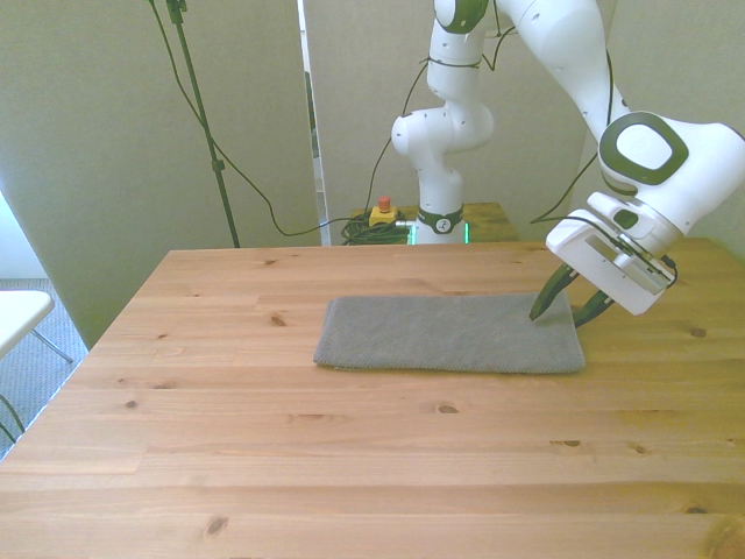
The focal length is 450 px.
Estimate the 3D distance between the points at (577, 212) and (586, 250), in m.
0.055
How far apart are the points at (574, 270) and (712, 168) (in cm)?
20.6
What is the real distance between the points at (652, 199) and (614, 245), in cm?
7.5
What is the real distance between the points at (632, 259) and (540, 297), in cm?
13.5
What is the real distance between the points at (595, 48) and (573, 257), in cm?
32.4
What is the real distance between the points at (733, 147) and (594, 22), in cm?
26.0
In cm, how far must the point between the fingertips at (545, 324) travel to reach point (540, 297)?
5.1
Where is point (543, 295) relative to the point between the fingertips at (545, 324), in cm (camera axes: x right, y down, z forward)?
-1.4, -4.7, -2.7
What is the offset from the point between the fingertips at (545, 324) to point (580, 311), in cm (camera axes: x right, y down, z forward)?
5.3, -2.0, -0.5
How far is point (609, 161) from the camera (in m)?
0.630
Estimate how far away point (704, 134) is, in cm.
58.3
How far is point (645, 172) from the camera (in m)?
0.601
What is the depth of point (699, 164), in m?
0.580
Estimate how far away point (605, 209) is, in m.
0.605
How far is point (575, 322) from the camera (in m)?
0.707
